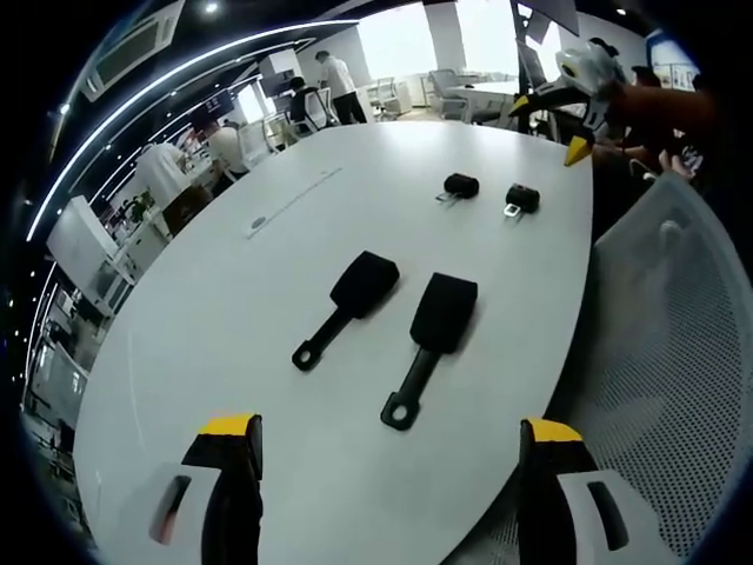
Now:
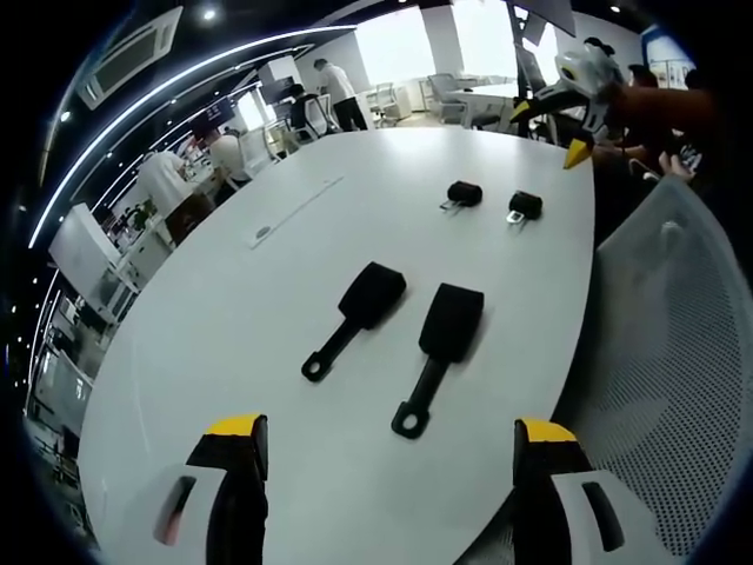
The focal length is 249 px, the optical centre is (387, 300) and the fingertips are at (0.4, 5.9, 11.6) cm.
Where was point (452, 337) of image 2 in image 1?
[445, 327]
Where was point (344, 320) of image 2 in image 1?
[335, 309]
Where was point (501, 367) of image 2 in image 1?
[495, 359]
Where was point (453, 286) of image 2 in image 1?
[446, 276]
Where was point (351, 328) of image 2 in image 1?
[342, 318]
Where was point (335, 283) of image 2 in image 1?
[329, 272]
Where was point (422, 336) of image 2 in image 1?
[414, 325]
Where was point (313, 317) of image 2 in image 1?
[307, 307]
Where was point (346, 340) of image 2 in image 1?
[337, 329]
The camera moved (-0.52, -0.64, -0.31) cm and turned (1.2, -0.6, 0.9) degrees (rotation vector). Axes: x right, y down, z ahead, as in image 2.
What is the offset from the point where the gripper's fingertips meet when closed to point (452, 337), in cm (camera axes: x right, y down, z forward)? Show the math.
In image 1: (445, 327)
Lens distortion: small
With the camera's turn undone = (445, 327) rotated by (-1.2, 0.6, -0.9) degrees = (448, 331)
Shift in y = 331 - 337 = -6 px, too small to triangulate
Estimated depth: about 22.5 cm
Right of the camera: about 6.1 cm
Down from the camera: about 3.4 cm
Offset = (right, down, depth) - fingertips = (6.1, 3.4, 22.5) - (0.4, 5.9, 11.6) = (5.7, -2.5, 10.9) cm
Would the fingertips close on that exact spot? no
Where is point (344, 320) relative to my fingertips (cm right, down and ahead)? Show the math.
In image 1: (335, 309)
Lens distortion: small
With the camera's turn undone = (335, 309) rotated by (-1.2, 0.6, -0.9) degrees = (338, 315)
Shift in x = 338 - 344 = -6 px, too small to triangulate
Estimated depth: about 29.0 cm
Right of the camera = (x - centre x) * depth / focal length = (344 - 387) * 29.0 / 249 = -5.0 cm
Down from the camera = (y - centre y) * depth / focal length = (320 - 300) * 29.0 / 249 = 2.3 cm
Offset = (right, down, depth) - fingertips = (-5.0, 2.3, 29.0) - (0.4, 5.9, 11.6) = (-5.4, -3.6, 17.4) cm
Would the fingertips close on that exact spot? no
